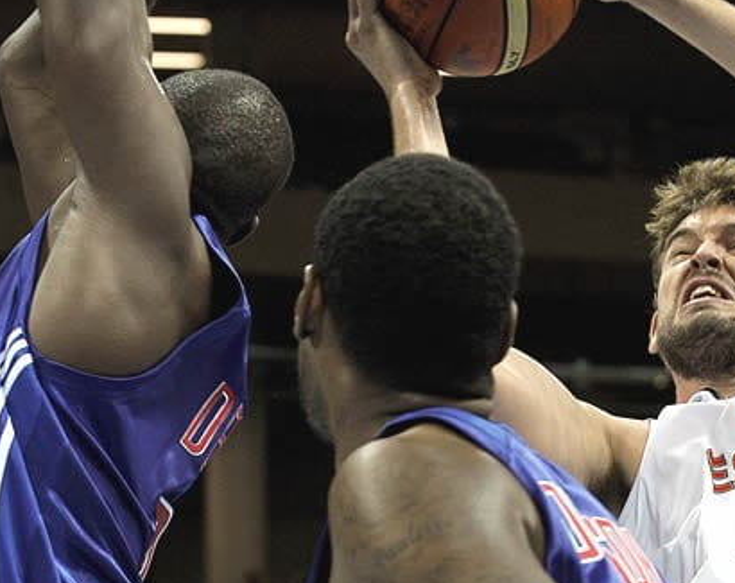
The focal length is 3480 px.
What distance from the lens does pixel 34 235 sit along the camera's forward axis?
542cm

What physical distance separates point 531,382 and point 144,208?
1.46 meters

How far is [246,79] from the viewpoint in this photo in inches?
226

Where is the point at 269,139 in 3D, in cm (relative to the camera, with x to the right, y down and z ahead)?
(-16, -25, 568)

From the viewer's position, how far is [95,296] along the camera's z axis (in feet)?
17.0

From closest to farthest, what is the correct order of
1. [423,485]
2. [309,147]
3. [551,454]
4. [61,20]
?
[423,485] < [61,20] < [551,454] < [309,147]

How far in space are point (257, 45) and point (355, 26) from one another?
16371 mm

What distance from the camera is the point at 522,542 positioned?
3.40 m

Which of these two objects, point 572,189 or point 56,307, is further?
point 572,189

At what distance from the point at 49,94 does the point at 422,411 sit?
2.94 meters

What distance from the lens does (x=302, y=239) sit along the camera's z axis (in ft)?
73.8

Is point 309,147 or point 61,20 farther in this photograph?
point 309,147

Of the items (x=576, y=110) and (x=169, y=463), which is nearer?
(x=169, y=463)

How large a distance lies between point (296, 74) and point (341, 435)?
19.8m

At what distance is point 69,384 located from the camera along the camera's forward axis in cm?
518

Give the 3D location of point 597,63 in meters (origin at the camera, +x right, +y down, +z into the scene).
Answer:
(1.57, -1.55, 23.70)

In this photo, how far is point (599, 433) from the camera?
22.0ft

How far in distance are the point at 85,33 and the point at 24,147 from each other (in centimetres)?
136

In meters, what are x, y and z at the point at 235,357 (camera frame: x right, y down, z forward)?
(-0.21, 0.11, 5.57)

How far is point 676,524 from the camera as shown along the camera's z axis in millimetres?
6360

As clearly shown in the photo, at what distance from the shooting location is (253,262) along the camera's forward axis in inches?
883

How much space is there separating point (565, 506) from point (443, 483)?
27 cm

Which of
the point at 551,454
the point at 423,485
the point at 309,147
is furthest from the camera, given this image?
the point at 309,147
